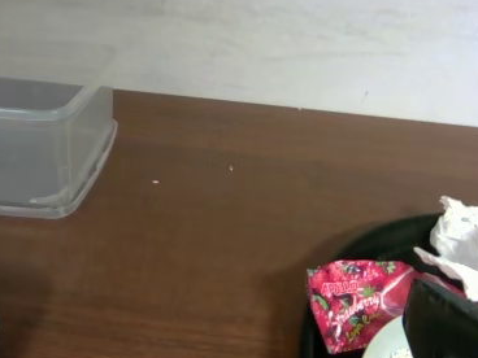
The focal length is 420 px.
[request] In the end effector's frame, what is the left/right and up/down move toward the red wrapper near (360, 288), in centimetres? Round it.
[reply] 11 centimetres to the right, 15 centimetres down
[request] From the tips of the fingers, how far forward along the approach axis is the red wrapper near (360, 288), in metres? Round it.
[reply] 0.16 metres
